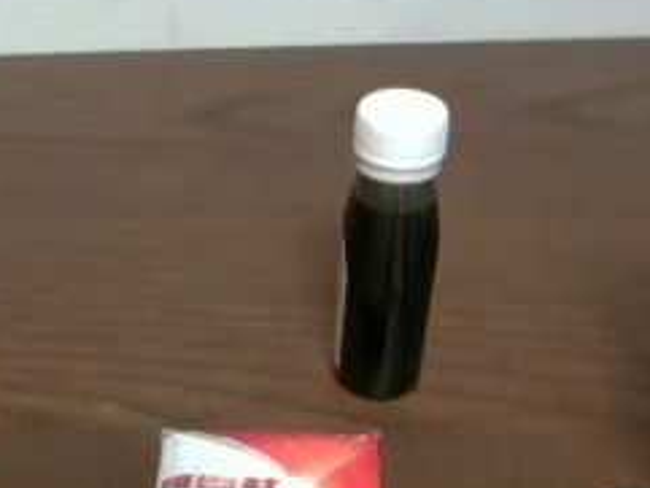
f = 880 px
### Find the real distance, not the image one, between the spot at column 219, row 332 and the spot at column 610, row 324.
~15.9 cm

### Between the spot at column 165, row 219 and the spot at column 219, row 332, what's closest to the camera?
The spot at column 219, row 332

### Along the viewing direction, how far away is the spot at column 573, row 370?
~36.4 cm

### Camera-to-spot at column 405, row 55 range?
~60.5 cm

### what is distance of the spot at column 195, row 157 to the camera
~48.7 cm

